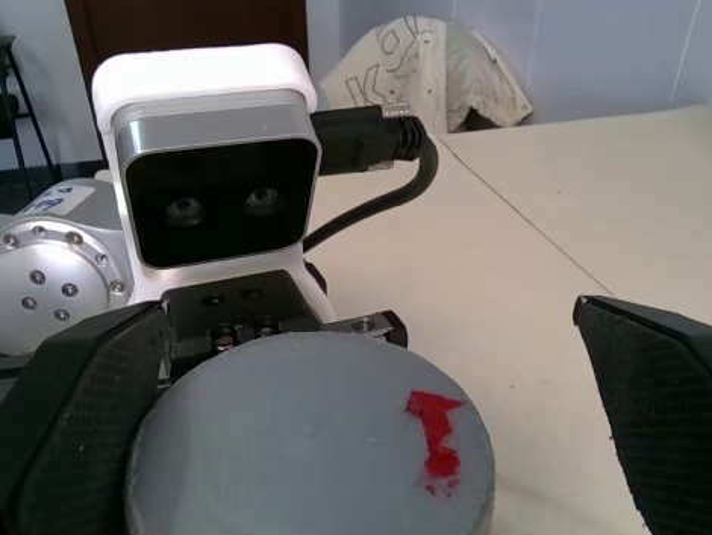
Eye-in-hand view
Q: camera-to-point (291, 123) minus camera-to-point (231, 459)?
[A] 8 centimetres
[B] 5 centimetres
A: B
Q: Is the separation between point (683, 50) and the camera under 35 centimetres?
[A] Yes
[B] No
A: B
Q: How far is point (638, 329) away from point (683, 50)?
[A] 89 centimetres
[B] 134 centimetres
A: A
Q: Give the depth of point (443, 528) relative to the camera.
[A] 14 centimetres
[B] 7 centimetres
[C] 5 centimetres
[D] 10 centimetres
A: B
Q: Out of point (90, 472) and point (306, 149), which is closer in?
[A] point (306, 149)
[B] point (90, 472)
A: B
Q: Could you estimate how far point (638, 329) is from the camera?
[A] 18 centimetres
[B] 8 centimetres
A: B
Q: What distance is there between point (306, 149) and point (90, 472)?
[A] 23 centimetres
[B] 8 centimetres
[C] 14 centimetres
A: B
